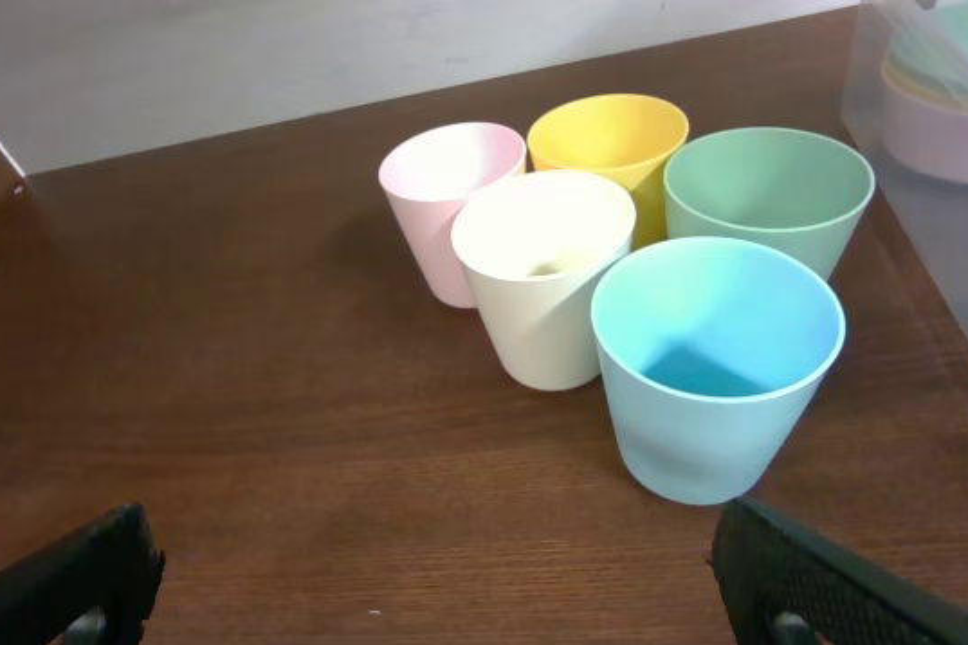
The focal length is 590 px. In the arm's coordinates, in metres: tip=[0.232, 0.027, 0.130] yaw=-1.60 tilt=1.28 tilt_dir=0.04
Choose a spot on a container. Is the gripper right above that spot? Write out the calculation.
Container: at (905, 119)
Going straight down, the gripper lands: below the image
Error right in the image: about 0.226 m
Error up in the image: about 0.246 m
Image right, in the arm's axes = (cos(yaw), sin(yaw)) = (cos(-1.60), sin(-1.60)) = (-0.029, -1.000)
Image up, in the arm's axes = (-sin(yaw), cos(yaw)) = (1.000, -0.029)
Move = error right * image right + error up * image up = 0.226 * (-0.029, -1.000) + 0.246 * (1.000, -0.029) = (0.239, -0.233) m
Target = tip + move = (0.232, 0.027) + (0.239, -0.233) = (0.471, -0.206) m
Distance to move = sqrt(0.239^2 + (-0.233)^2) = 0.334 m
Lined up (within 0.02 m)? 0.334 >= 0.02, so no
